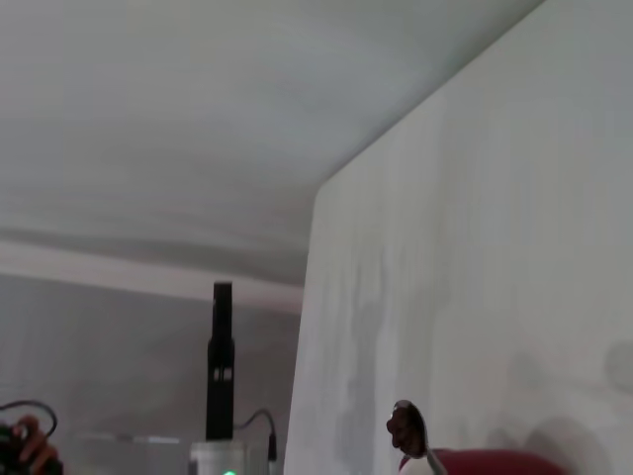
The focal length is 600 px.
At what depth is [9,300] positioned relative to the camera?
1.466m

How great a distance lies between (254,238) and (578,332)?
93.3 cm

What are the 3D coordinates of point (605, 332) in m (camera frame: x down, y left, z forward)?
(0.054, -0.160, 0.344)

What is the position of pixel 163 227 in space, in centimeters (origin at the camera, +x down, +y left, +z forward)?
(-2.3, 32.0, 120.5)

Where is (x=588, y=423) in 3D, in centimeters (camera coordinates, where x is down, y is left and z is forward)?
(10.5, -15.1, 34.4)

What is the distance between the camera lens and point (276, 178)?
0.913 meters

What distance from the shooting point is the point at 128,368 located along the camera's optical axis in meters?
1.546

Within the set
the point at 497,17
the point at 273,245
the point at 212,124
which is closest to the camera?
the point at 497,17

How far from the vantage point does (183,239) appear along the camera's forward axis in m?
1.299

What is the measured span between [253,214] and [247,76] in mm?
486

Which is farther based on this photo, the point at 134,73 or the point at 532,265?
the point at 134,73

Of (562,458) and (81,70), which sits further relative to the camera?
(81,70)

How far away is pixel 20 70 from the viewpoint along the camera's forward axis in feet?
2.121

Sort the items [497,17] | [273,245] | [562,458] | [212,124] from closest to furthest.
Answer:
[562,458] < [497,17] < [212,124] < [273,245]

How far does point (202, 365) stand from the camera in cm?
160.7

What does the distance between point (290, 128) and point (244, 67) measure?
14.3 cm

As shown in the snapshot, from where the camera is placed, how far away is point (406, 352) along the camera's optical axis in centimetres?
56.8

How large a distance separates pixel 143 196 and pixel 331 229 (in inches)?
15.10

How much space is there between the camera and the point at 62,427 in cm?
149.9

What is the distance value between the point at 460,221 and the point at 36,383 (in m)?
1.322

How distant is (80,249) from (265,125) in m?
0.892

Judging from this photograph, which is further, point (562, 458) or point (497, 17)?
point (497, 17)

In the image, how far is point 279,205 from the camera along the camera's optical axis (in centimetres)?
103.2
